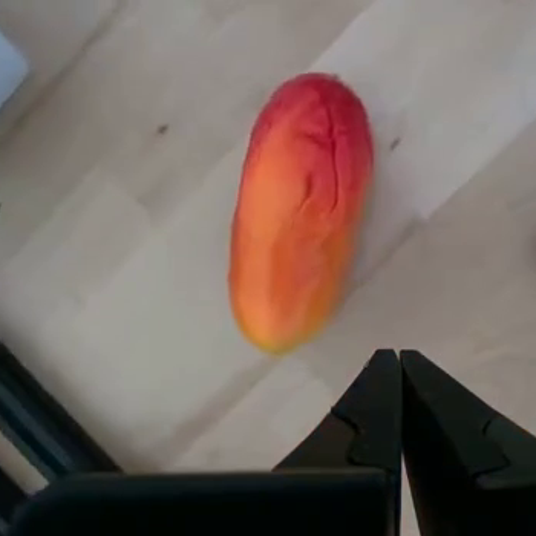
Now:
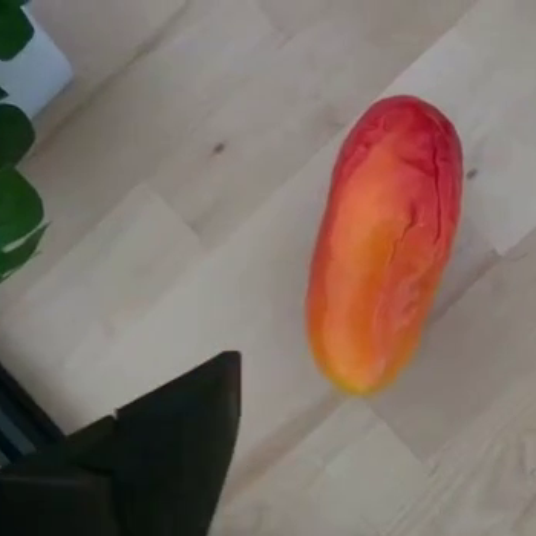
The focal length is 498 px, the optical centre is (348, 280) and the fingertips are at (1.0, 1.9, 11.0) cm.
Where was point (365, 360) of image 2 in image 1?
[277, 322]
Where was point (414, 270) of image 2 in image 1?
[314, 237]
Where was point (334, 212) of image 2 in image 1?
[245, 186]
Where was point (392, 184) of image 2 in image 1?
[291, 159]
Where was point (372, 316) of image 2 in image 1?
[281, 280]
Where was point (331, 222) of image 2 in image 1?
[242, 196]
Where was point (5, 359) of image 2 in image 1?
out of view
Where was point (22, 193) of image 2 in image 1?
out of view
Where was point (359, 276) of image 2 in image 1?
[266, 245]
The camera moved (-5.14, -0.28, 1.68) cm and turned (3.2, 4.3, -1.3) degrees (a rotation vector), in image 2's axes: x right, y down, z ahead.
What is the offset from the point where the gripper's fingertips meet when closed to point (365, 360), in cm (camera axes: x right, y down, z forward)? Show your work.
Match in image 1: (277, 322)
Lens distortion: small
With the camera's turn undone = (277, 322) rotated by (-3.2, -4.3, 1.3) degrees = (237, 349)
Disparity in x = 237 − 365 = -128 px
Pixels from centre = 237 − 348 = -111 px
Depth = (focal length × move right − pixels from centre × move ahead) / disparity = (498 × (-5.14) − (-111) × 1.68) / (-128) = (-2559.72 − (-186.48)) / (-128) = -2373.24 / (-128) = 18.5 cm
Right of the camera = (x − centre x) × depth / focal length = (365 − 348) × 18.5 / 498 = 0.6 cm
Down from the camera = (y − centre y) × depth / focal length = (360 − 280) × 18.5 / 498 = 3.0 cm
From the fingertips = (right, down, depth) − fingertips = (0.6, 3.0, 18.5) − (1.0, 1.9, 11.0) = (-0.4, 1.1, 7.5) cm
Between the fingers? no
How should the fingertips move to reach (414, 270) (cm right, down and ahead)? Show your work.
Match in image 1: (314, 237)
Lens distortion: small
With the camera's turn undone = (314, 237) rotated by (-3.2, -4.3, 1.3) degrees = (277, 264)
Disparity in x = 277 − 414 = -137 px
Pixels from centre = 277 − 348 = -71 px
Depth = (focal length × move right − pixels from centre × move ahead) / disparity = (498 × (-5.14) − (-71) × 1.68) / (-137) = (-2559.72 − (-119.28)) / (-137) = -2440.44 / (-137) = 17.8 cm
Right of the camera = (x − centre x) × depth / focal length = (414 − 348) × 17.8 / 498 = 2.4 cm
Down from the camera = (y − centre y) × depth / focal length = (270 − 280) × 17.8 / 498 = -0.4 cm
From the fingertips = (right, down, depth) − fingertips = (2.4, -0.4, 17.8) − (1.0, 1.9, 11.0) = (1.4, -2.3, 6.8) cm
Between the fingers? no
